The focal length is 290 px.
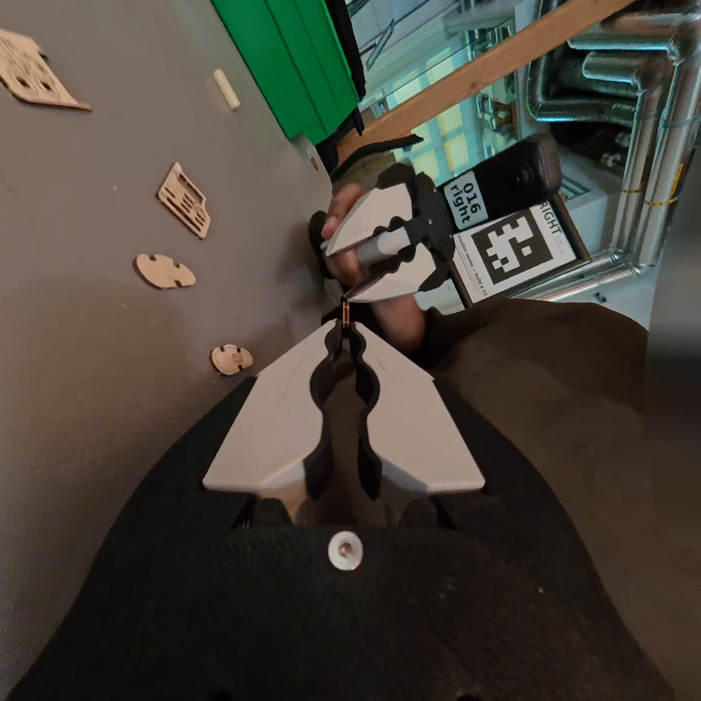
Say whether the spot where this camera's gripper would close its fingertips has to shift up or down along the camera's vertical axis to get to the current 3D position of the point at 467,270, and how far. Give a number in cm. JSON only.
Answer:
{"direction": "up", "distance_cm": 20.4}

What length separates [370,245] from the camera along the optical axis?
25.2 cm

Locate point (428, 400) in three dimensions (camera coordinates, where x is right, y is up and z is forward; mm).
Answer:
(23, -15, 87)

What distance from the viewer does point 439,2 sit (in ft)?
14.974

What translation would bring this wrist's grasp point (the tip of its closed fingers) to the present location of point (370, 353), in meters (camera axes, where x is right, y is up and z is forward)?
(0.007, -0.016, -0.045)

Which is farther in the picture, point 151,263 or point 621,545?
point 621,545

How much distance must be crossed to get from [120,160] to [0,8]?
52 millimetres

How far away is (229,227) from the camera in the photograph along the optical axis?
0.648 feet

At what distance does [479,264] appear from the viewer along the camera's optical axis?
796 mm

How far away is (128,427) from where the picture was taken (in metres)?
0.101

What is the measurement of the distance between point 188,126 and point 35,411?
0.198 meters

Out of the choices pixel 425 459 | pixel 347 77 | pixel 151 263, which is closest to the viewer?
pixel 425 459

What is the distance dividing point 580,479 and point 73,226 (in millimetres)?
320

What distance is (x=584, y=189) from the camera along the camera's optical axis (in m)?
2.711

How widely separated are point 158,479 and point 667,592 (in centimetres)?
26.9

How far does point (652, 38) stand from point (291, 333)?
3.016 metres

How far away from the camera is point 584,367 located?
288 mm

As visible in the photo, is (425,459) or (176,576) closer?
(176,576)

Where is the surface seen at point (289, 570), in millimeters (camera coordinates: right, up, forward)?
(-10, -36, 48)

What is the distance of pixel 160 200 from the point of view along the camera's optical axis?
0.146m

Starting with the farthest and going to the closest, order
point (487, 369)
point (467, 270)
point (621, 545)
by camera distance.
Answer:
point (467, 270) > point (487, 369) > point (621, 545)

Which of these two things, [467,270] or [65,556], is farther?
[467,270]

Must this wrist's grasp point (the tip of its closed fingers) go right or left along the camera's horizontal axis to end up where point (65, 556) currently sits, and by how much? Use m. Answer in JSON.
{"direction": "left", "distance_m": 0.074}

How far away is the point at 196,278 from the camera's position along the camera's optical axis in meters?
0.153

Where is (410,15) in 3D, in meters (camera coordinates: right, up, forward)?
(0.956, 5.337, 4.681)

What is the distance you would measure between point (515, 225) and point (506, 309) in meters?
0.505

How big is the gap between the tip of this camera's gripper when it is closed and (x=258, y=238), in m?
0.127
